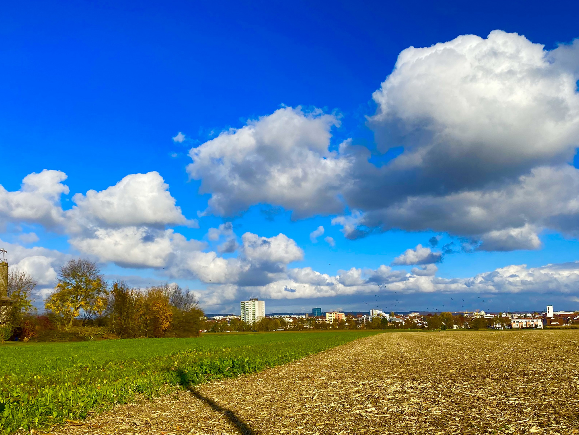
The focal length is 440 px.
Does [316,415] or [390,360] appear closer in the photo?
[316,415]

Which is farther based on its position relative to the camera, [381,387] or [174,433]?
[381,387]

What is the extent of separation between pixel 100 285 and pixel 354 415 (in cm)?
7449

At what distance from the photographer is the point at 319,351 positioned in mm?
32529

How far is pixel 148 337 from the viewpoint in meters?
79.5

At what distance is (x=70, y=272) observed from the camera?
74889 mm

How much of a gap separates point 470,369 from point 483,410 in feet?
28.6

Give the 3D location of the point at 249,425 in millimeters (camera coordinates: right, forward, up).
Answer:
(-868, 9570, -4530)

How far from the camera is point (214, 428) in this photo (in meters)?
9.50

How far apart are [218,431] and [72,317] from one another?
2930 inches

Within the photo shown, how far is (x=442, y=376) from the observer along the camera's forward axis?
15.8 m

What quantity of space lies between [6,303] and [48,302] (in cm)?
993

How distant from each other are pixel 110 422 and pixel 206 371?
23.3ft

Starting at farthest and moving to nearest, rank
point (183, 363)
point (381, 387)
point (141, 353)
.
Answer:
point (141, 353), point (183, 363), point (381, 387)

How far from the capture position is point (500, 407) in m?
9.91

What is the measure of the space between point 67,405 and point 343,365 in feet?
45.7

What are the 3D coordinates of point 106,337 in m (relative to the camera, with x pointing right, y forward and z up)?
(-30.68, 74.85, -20.19)

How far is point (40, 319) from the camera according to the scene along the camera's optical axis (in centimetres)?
7323

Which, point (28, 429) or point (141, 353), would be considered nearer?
point (28, 429)

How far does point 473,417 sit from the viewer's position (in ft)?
30.2

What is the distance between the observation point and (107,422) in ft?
32.7

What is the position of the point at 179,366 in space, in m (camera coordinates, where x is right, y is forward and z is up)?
(-4.61, 18.72, -6.31)

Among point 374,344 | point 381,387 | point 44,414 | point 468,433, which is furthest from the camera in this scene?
point 374,344
